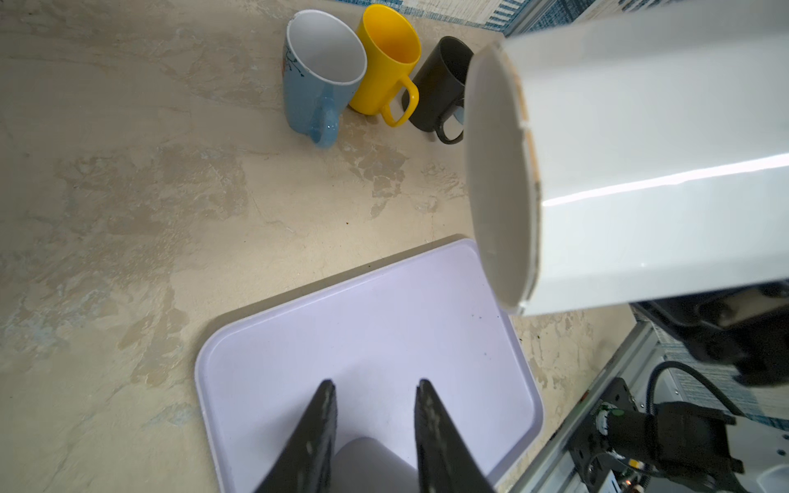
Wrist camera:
The matt black mug at (439, 81): how do the jaws need to move on all three axes to get there?
Right: 8.1cm, up: 9.8cm, forward: 36.5cm
what's the forward distance to the blue handle at (324, 127) from the fingertips along the approach axis
22.7cm
fingers -> the white mug at (628, 115): lateral, vertical, depth?
Right: 5.7cm, up: 8.3cm, forward: 0.6cm
What direction, left or right, puts the gripper in line with the blue handle at (324, 127)?
Left
